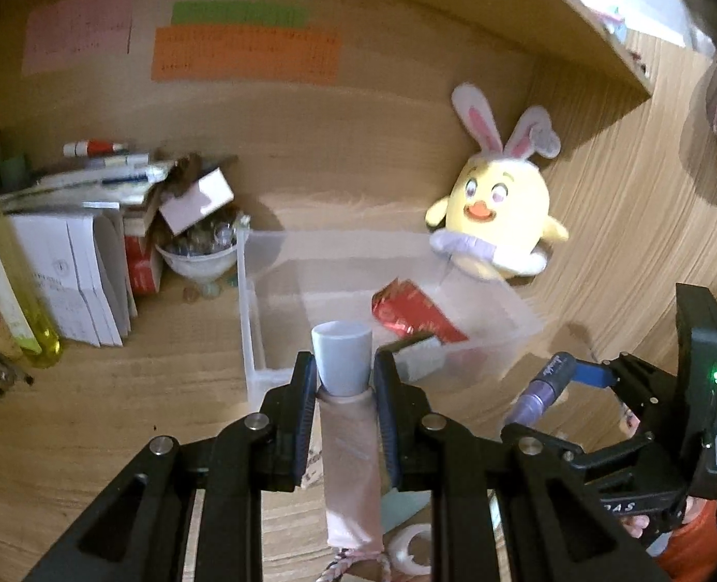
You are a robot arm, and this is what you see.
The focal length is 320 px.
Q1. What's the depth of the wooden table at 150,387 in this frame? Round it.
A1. Roughly 8 inches.

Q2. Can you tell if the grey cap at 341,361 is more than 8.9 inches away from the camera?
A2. No.

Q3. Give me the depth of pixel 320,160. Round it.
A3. Roughly 15 inches.

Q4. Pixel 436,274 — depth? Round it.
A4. Roughly 16 inches.

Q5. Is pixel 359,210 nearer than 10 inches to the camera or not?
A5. No.

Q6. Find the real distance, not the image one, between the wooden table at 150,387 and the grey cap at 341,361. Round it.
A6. Roughly 8 inches.

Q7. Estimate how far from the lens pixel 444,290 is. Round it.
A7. Roughly 16 inches.

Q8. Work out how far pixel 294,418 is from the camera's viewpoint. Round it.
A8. Roughly 3 inches.

